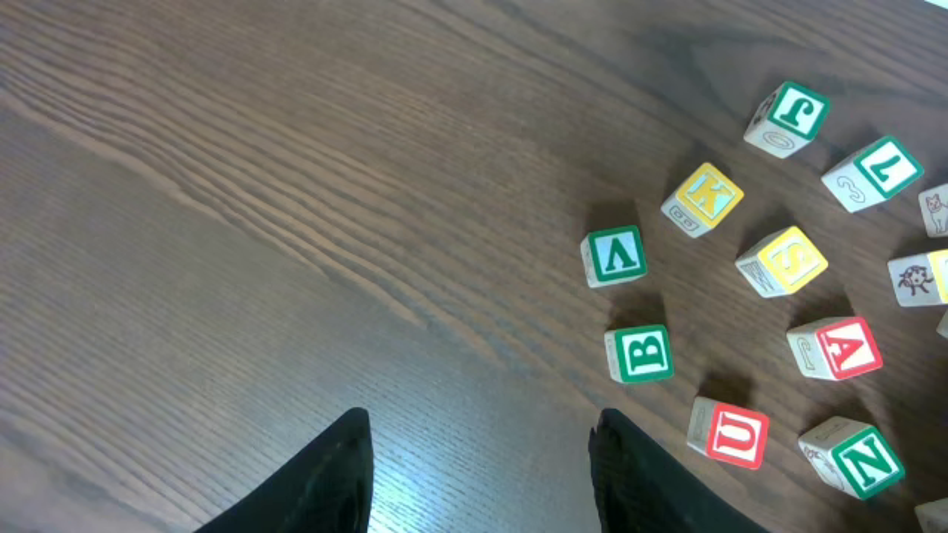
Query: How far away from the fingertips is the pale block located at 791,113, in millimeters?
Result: 300
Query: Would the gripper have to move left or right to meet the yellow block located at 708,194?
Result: right
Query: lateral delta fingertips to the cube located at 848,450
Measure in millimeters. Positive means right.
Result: 202
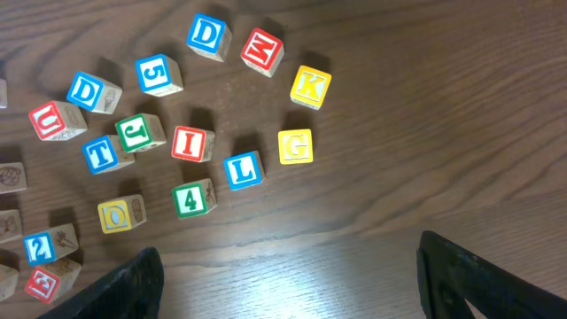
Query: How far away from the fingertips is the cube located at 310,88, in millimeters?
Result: 194
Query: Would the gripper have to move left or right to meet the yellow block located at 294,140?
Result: right
